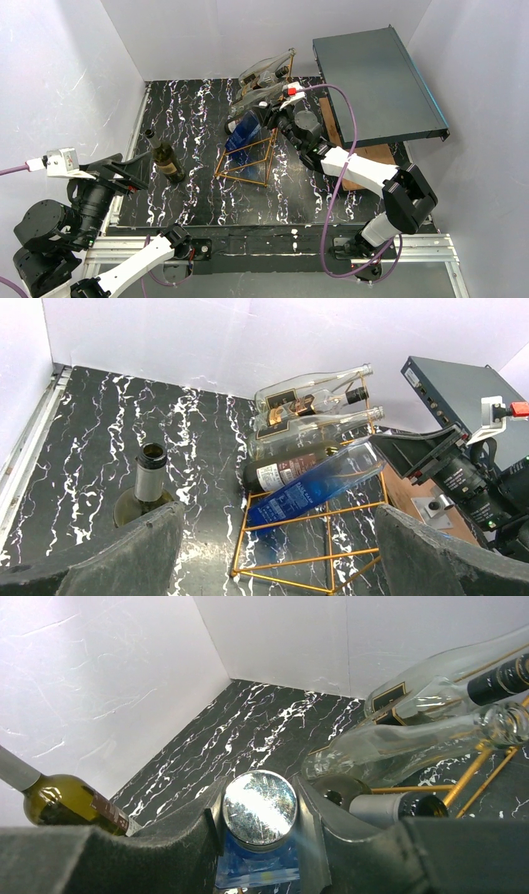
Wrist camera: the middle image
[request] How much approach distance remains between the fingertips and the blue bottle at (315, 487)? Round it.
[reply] 25 centimetres
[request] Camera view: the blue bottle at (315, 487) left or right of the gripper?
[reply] right
